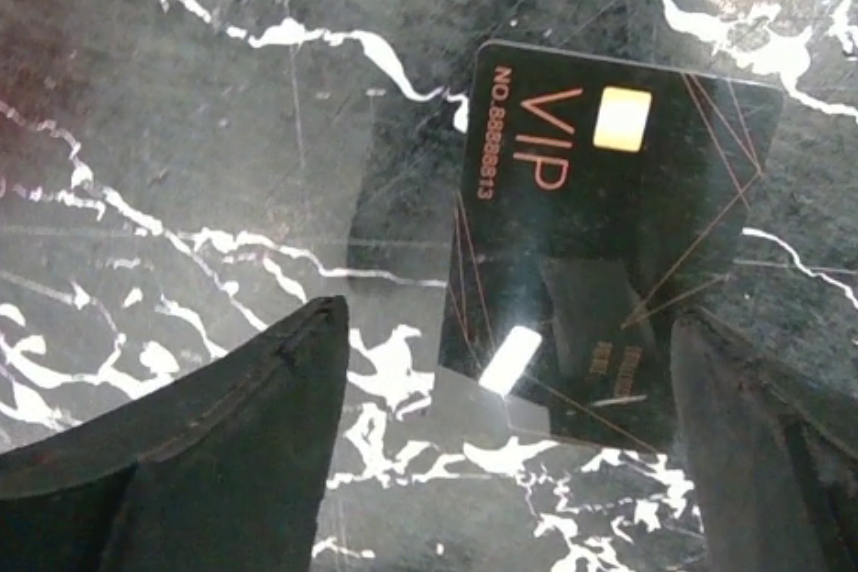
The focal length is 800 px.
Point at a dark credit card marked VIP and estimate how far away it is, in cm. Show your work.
Location: (616, 145)
Edge pixels: (455, 227), (726, 271)
Apparent span = sqrt((726 - 455)**2 + (271 - 227)**2) = 275 px
Physical span ~ 5.3 cm
Depth = focal length * physical span / apparent span = 800 * 5.3 / 275 = 15.4 cm
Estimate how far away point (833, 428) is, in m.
0.085
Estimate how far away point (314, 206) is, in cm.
14.9
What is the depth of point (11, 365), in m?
0.168
